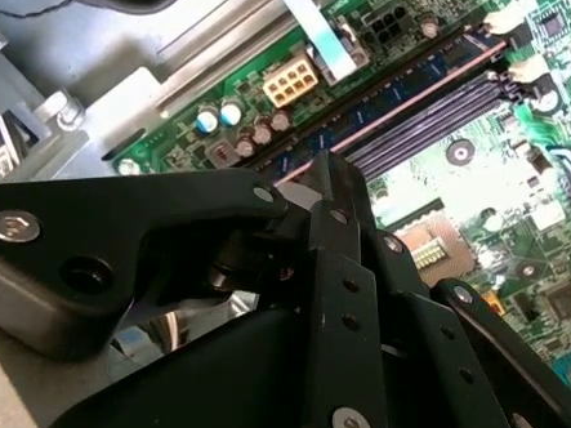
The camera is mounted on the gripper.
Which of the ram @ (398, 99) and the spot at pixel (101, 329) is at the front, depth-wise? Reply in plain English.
In the comparison between the ram @ (398, 99) and the spot at pixel (101, 329), the closer to the camera is the spot at pixel (101, 329).
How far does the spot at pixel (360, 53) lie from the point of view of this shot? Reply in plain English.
From the viewpoint of this photo, the spot at pixel (360, 53) is 18.2 cm away.
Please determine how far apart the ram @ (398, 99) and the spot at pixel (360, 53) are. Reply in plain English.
From the ram @ (398, 99) to the spot at pixel (360, 53) it is 2.7 cm.
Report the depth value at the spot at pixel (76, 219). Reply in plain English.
From the lens, the spot at pixel (76, 219) is about 7.8 cm away.
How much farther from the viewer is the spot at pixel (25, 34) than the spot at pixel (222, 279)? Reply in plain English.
The distance from the camera to the spot at pixel (25, 34) exceeds that to the spot at pixel (222, 279) by 9.7 cm.
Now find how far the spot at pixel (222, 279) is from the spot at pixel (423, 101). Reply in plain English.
Between the spot at pixel (423, 101) and the spot at pixel (222, 279), the distance is 12.5 cm.
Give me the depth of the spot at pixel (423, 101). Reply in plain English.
From the viewpoint of this photo, the spot at pixel (423, 101) is 19.6 cm away.
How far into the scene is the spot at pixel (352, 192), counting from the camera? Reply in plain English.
The camera is separated from the spot at pixel (352, 192) by 14.1 cm.
